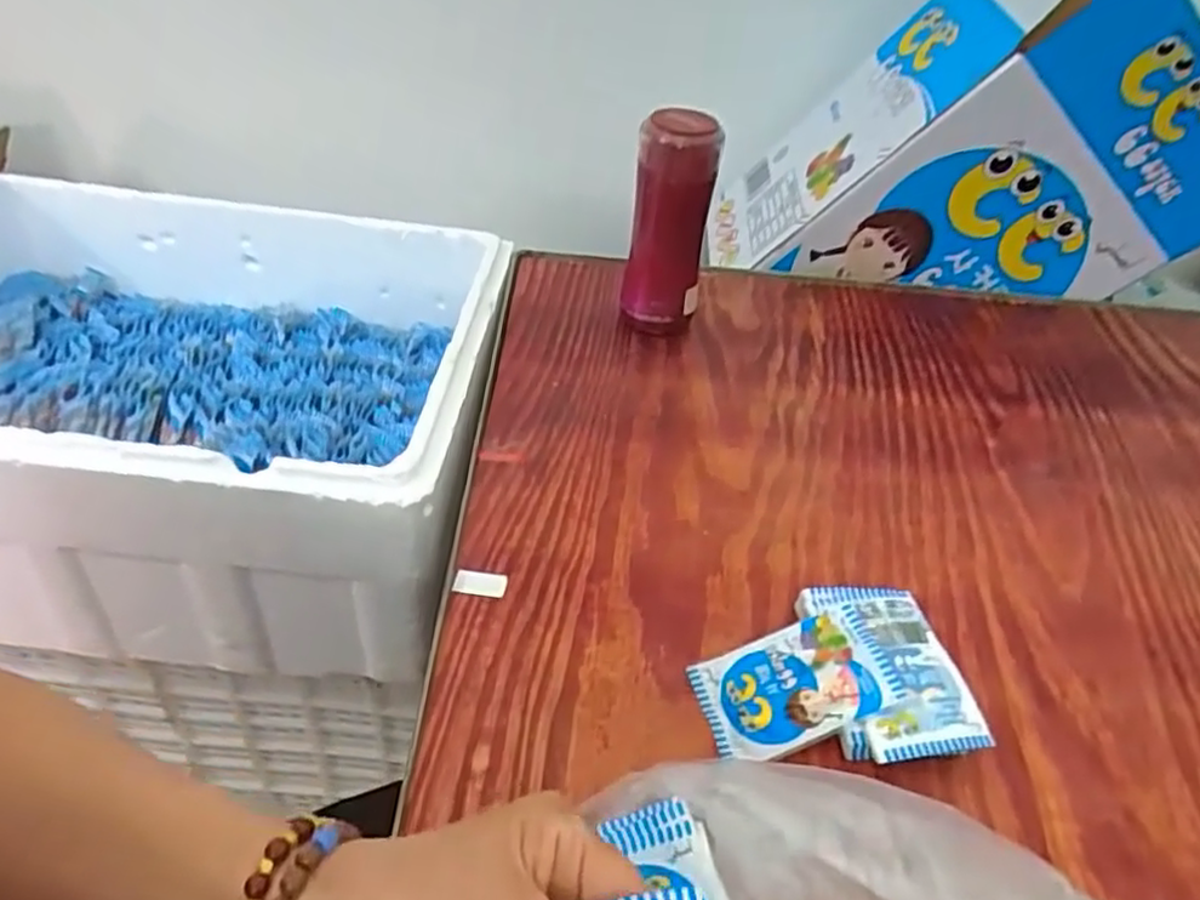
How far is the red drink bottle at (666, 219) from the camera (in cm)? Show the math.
Endpoints: (686, 108), (649, 332)
Actual size ≈ 19.9 cm
Size in pixels = √((686 - 649)² + (332 - 108)²) = 227 px
Focal length ≈ 790 px
Depth = focal length × actual size / size in pixels = 790 × 19.9 / 227 = 69.3 cm
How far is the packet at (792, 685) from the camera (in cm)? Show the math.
Endpoints: (708, 722), (880, 652)
Actual size ≈ 10.4 cm
Size in pixels = √((880 - 708)² + (722 - 652)²) = 186 px
Depth = focal length × actual size / size in pixels = 790 × 10.4 / 186 = 44.2 cm
